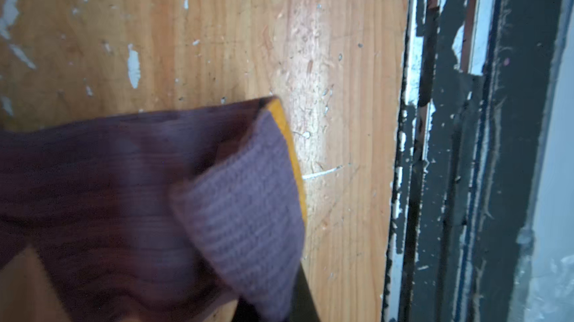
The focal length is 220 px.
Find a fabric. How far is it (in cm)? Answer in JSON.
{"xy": [119, 200], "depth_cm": 9.7}
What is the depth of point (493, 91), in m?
0.145
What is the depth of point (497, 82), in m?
0.144
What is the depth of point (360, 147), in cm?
12.7
